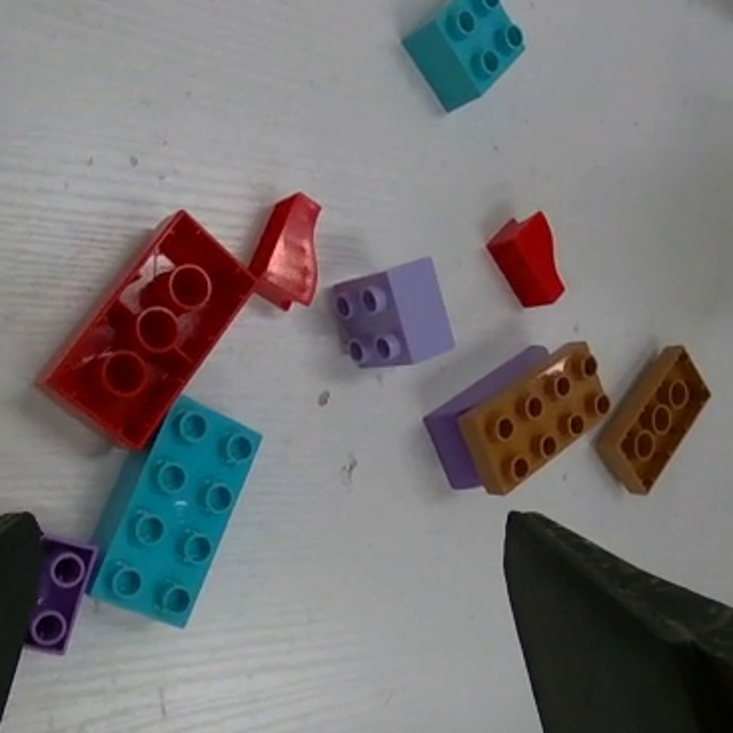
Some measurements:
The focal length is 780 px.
If a detector's box for the lilac brick at (392, 312) landed squarely on the teal brick at (174, 498), is the box displaced to the left or right of where it belongs?
left
If this photo were flipped left-to-right, on which side would the teal brick at (174, 498) appear, left or right?
right
